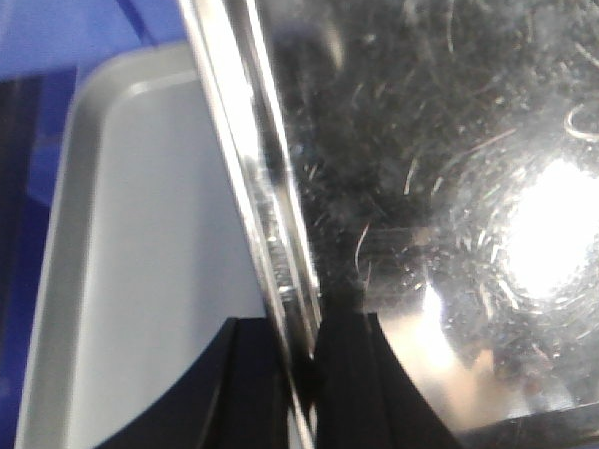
Along the viewing direction, how far away is point column 522, row 68? A rough figure will do.
Answer:
Depth: 12 centimetres.
how far apart point column 206, row 443 and point column 522, row 68
A rough figure will do.
Answer:
Around 11 centimetres.
how far is point column 442, row 448 from point column 289, row 316 in real life
A rough figure will do.
Answer:
It's about 4 centimetres.
What depth does the camera see point column 206, row 443 at? A rough figure will do.
Answer:
I'd estimate 7 centimetres.
Kindly provide the distance between point column 219, row 322 and point column 266, row 429. A rough figure will do.
Answer:
Straight line: 14 centimetres.
I want the depth gap: how far behind point column 266, row 429 is point column 289, row 316? A rough figure will do.
Answer:
Point column 289, row 316 sits 3 centimetres further back.
How much distance separates the camera from point column 219, row 322? A rough figure will do.
Answer:
It's 21 centimetres away.
Guess how far point column 150, row 387 is from the lens. A rough figure will do.
Answer:
I'd say 20 centimetres.
